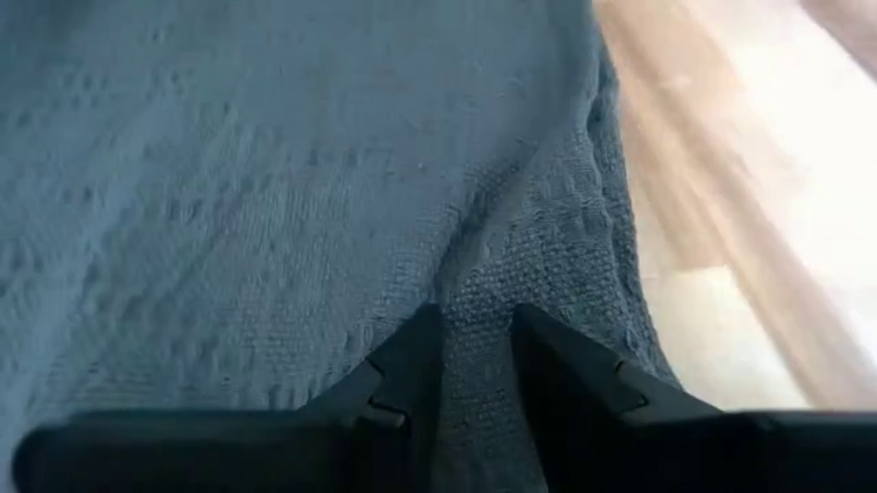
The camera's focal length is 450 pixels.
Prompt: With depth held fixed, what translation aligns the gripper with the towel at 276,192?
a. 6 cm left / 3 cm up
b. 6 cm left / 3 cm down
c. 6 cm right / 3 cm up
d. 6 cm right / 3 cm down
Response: a

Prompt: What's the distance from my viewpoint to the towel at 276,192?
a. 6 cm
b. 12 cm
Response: b

